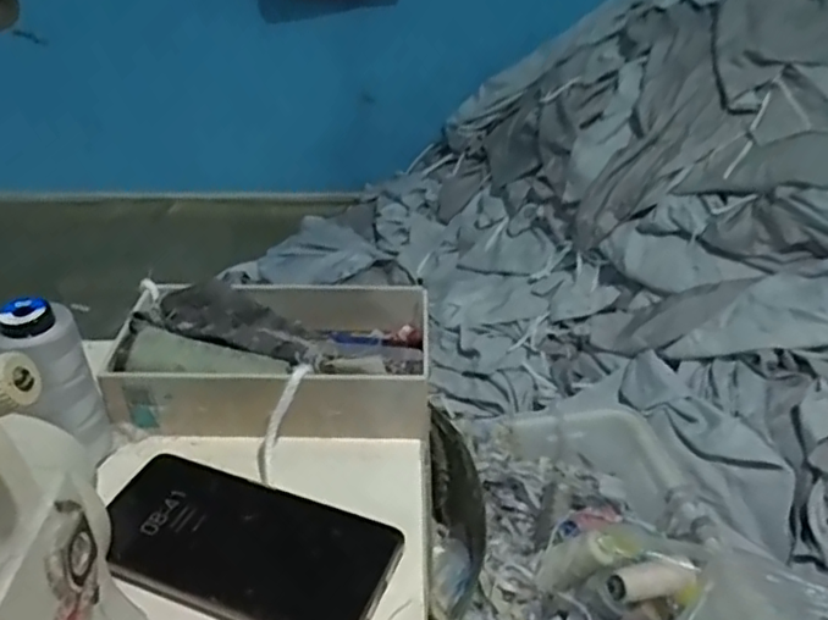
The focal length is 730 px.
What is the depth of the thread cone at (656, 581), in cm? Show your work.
Opposite edges: (606, 587), (695, 572)
Physical span ≈ 10.9 cm
Span in pixels = √((695 - 606)² + (587 - 572)²) = 90 px
Distance from the camera = focal length · physical span / span in pixels = 730 · 10.9 / 90 = 88.4 cm
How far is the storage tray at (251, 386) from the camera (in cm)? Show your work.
Opposite edges: (106, 359), (429, 365)
Physical span ≈ 22.4 cm
Span in pixels = √((429 - 106)² + (365 - 359)²) = 323 px
Distance from the camera = focal length · physical span / span in pixels = 730 · 22.4 / 323 = 50.6 cm
